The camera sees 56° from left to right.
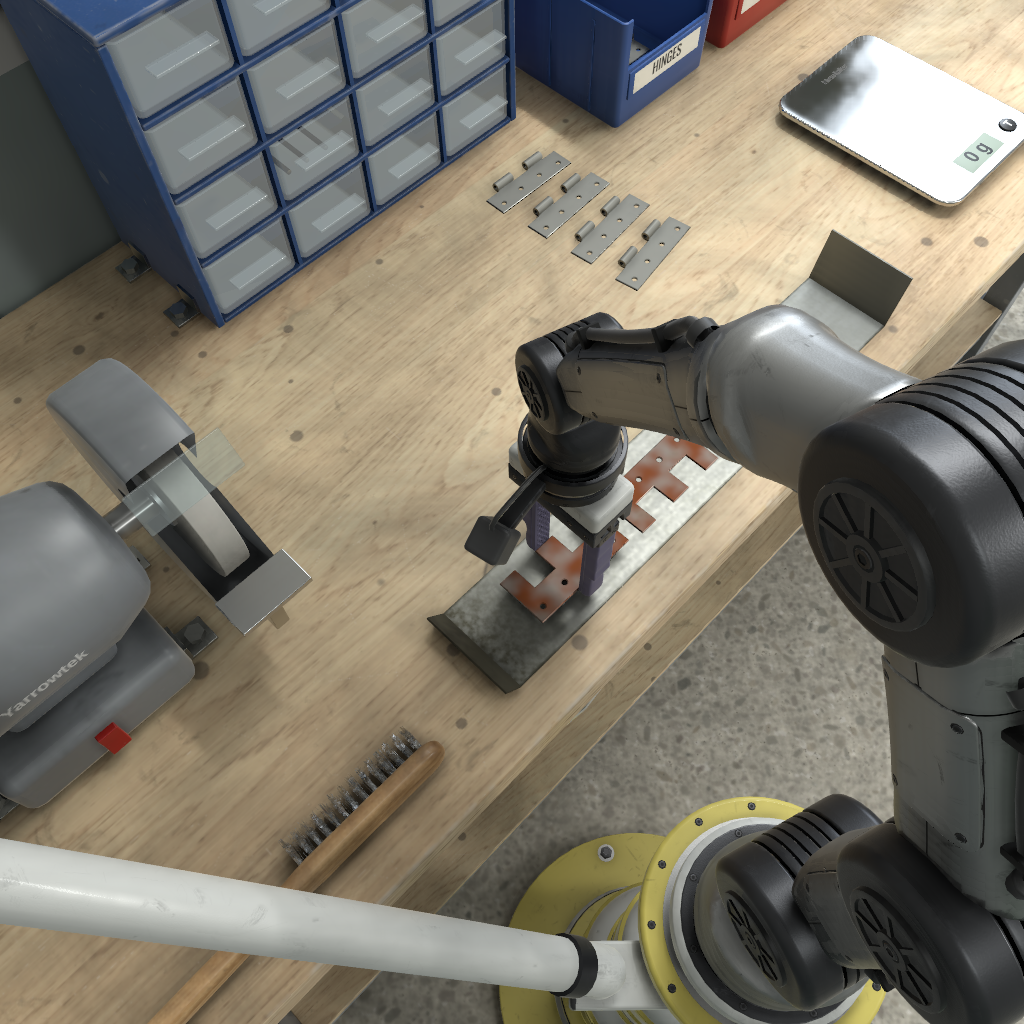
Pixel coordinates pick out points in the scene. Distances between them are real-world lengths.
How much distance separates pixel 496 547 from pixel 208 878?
0.239 metres

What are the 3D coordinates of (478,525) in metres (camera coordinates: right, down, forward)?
(-0.020, 0.008, 0.585)

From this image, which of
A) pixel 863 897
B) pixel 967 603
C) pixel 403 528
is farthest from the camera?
pixel 403 528

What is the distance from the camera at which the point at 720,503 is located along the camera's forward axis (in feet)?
2.650

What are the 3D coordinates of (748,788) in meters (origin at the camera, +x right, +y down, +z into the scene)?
(0.388, 0.454, 1.578)

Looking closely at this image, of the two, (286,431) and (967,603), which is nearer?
(967,603)

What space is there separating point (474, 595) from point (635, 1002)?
1.031 feet

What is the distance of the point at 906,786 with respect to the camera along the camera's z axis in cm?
34.2

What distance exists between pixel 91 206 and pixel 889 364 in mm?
761

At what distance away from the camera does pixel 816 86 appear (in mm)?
1028

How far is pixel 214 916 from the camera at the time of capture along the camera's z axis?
0.444 m

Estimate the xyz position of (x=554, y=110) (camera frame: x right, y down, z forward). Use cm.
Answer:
(4.6, -43.5, 104.3)

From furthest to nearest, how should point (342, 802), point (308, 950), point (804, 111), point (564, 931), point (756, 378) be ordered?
point (564, 931), point (804, 111), point (342, 802), point (308, 950), point (756, 378)

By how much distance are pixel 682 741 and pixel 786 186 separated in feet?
3.143

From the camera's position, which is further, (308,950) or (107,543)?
(107,543)

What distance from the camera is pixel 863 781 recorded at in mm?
1581

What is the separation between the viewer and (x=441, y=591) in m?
0.773

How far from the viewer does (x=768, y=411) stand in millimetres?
325

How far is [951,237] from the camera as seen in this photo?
0.946 m

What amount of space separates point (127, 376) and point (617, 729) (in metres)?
1.192

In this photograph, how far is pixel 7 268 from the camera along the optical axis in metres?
0.893

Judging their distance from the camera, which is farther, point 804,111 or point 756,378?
point 804,111

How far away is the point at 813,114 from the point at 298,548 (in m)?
0.698
